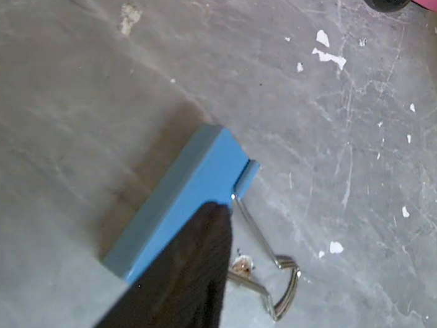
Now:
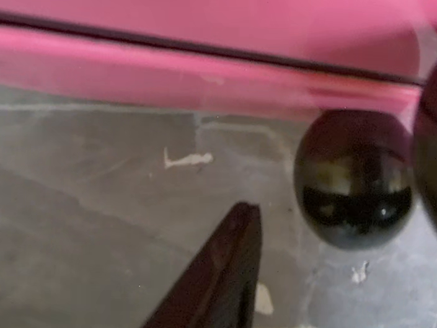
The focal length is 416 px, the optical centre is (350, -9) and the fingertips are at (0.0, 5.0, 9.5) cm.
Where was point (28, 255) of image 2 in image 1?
out of view
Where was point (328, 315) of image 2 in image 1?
[350, 56]
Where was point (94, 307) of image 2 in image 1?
[261, 18]
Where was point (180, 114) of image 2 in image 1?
out of view
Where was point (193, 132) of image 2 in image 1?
out of view
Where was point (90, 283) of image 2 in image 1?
[258, 7]
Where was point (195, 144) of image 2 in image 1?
out of view
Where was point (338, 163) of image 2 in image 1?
out of view
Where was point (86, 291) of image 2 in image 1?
[257, 10]
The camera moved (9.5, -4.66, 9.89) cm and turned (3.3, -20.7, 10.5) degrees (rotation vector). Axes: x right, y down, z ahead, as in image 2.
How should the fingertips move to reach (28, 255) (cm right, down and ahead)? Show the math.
Same point in image 1: out of view, so can't triangulate
Depth ≈ 9.8 cm
Right of the camera ≈ -7.7 cm
Down from the camera ≈ 5.9 cm
Offset = (right, down, depth) - fingertips = (-7.7, 5.9, 9.8) - (0.0, 5.0, 9.5) = (-7.7, 0.9, 0.3) cm
Would the fingertips close on that exact spot? no
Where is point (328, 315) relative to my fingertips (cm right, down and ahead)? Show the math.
Same point in image 1: (350, 56)
Lens distortion: small
With the camera's turn undone = (350, 56) rotated by (-3.3, 20.7, -10.5) degrees = (523, 71)
Parallax in y = 71 - 315 = -244 px
Pixels from centre = 71 - (-9) = 80 px
Depth = (focal length · move down - pixels from centre · move ahead) / parallax = (416 · (-4.66) - 80 · 9.89) / (-244) = (-1938.56 - 791.2) / (-244) = -2729.76 / (-244) = 11.2 cm
Right of the camera ≈ -0.6 cm
Down from the camera ≈ 8.2 cm
Offset = (right, down, depth) - fingertips = (-0.6, 8.2, 11.2) - (0.0, 5.0, 9.5) = (-0.6, 3.2, 1.7) cm
Would the fingertips close on that exact spot? no
